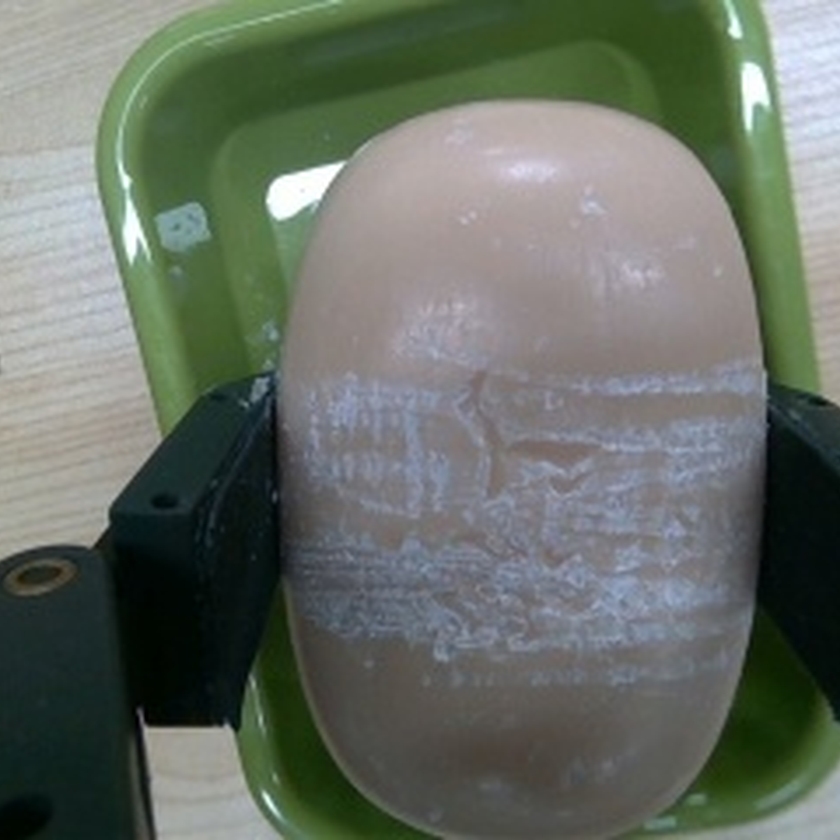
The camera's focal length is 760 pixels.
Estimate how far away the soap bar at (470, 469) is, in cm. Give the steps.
Actual size ≈ 5.4 cm
Edge pixels: (281, 469), (761, 469)
Apparent size = 761 - 281 = 480 px
Distance from the camera = focal length · actual size / apparent size = 760 · 5.4 / 480 = 8.6 cm
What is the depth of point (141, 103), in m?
0.101
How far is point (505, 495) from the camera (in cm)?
8.0
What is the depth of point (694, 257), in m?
0.081
